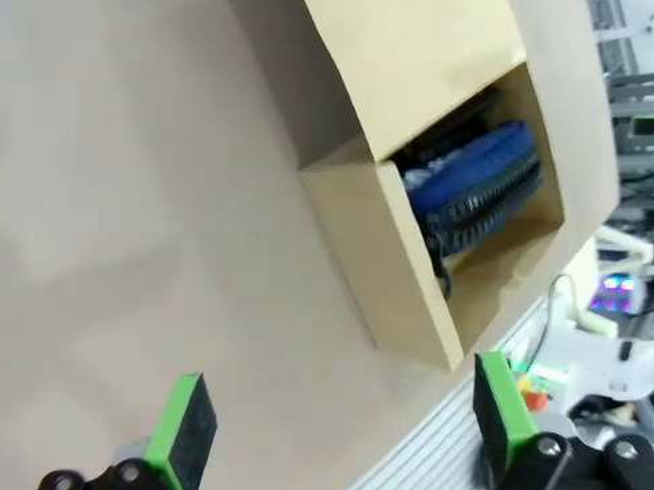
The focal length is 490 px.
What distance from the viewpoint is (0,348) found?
23.5cm

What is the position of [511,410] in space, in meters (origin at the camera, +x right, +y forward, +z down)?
(0.048, 0.116, 0.043)

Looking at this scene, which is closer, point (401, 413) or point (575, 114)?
point (401, 413)

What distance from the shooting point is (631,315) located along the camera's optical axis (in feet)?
8.468

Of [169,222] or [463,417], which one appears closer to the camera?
[169,222]

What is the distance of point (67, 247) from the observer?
261 mm

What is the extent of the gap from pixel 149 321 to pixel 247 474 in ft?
0.495

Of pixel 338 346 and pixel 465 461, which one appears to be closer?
pixel 338 346

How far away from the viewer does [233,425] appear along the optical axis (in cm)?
34.1

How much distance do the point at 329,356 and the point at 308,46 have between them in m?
0.252

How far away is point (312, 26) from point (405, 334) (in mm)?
257

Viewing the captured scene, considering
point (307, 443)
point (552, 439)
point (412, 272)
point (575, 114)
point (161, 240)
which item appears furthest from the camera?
point (575, 114)

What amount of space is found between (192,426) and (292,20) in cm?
31.5

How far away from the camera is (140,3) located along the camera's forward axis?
27.3cm

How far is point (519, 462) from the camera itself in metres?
0.096

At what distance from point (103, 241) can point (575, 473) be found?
27.1cm

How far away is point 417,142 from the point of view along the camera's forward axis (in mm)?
390

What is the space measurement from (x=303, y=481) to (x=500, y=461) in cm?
32.1

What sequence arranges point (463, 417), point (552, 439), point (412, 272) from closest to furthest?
1. point (552, 439)
2. point (412, 272)
3. point (463, 417)

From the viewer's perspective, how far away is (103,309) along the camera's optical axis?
0.277m

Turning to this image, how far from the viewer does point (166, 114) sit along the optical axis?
0.295 metres

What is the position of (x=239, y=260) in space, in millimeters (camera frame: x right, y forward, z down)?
(-62, 338, 11)

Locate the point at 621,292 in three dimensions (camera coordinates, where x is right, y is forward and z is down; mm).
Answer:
(1732, 2498, 286)
